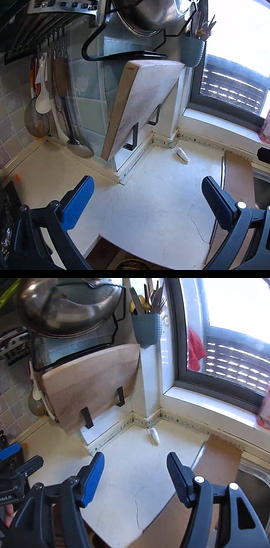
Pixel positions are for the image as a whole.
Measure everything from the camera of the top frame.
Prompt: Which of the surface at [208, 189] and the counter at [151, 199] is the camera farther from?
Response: the counter at [151, 199]

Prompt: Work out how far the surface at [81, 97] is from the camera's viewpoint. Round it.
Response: around 30 centimeters

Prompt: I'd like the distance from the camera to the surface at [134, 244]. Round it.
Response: around 24 centimeters

